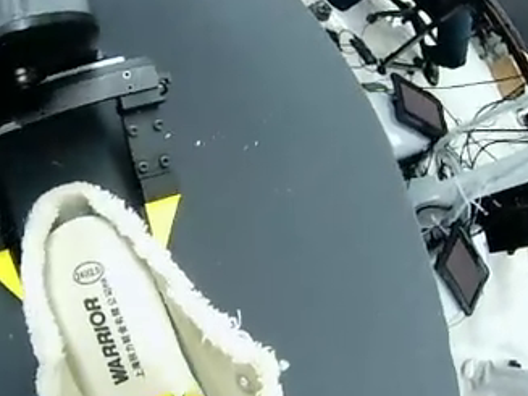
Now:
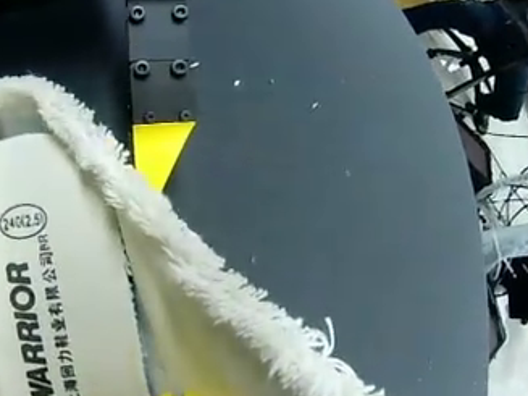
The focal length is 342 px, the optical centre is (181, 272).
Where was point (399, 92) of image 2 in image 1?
[323, 109]
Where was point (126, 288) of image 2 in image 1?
[160, 302]
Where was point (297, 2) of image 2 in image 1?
[233, 56]
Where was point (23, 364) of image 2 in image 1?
[104, 358]
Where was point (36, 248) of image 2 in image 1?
[100, 287]
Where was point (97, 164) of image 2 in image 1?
[130, 233]
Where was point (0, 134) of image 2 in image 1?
[63, 220]
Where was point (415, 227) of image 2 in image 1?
[349, 212]
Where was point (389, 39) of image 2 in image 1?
[312, 62]
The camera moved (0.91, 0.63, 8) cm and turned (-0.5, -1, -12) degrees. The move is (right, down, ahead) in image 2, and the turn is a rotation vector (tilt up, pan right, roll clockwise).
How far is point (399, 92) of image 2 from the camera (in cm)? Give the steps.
Match in image 1: (323, 109)
Lens distortion: too large to triangulate
Depth ≈ 17.1 cm
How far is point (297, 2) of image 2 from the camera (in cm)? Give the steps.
Match in image 1: (233, 56)
Lens distortion: too large to triangulate
Depth ≈ 16.1 cm
